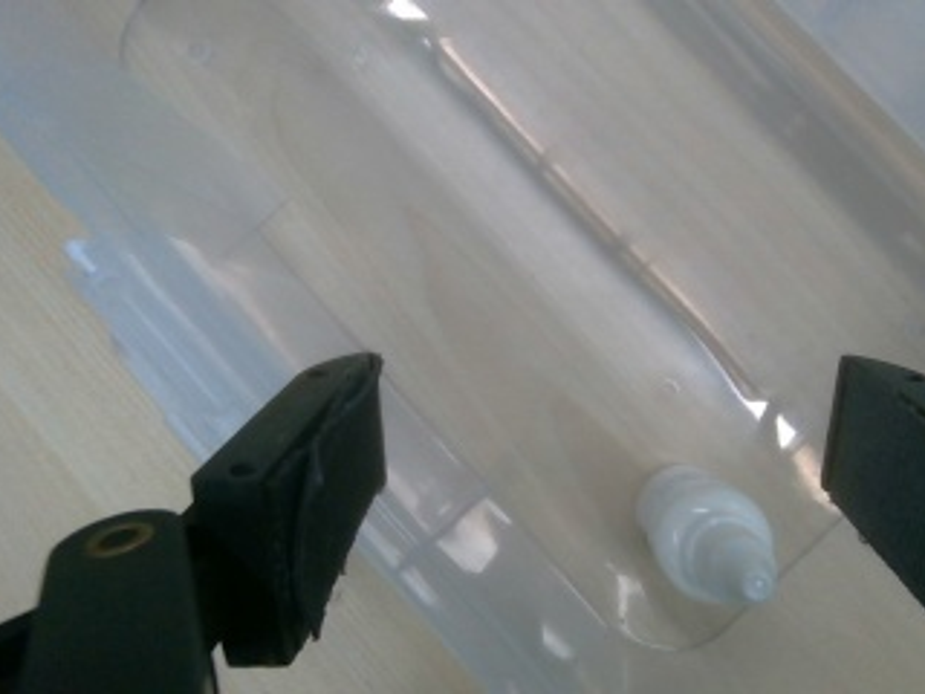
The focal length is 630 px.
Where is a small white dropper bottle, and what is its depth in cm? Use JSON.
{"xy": [709, 550], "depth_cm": 15.1}
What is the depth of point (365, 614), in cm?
21.5
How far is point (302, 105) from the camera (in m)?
0.226
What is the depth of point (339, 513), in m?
0.083
